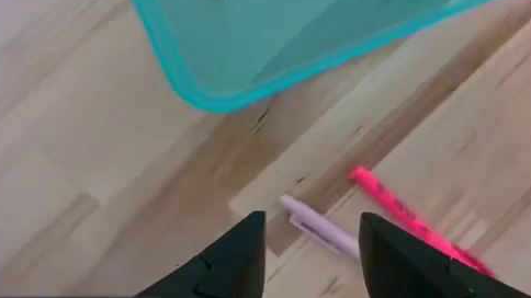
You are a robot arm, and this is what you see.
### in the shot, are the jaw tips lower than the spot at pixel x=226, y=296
no

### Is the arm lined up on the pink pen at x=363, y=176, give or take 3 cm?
no

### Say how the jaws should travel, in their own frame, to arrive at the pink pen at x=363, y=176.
right: 3.5 cm, then down: 2.2 cm, then forward: 10.0 cm

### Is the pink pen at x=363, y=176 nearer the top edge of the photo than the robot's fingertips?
yes

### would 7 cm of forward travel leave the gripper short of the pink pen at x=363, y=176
yes

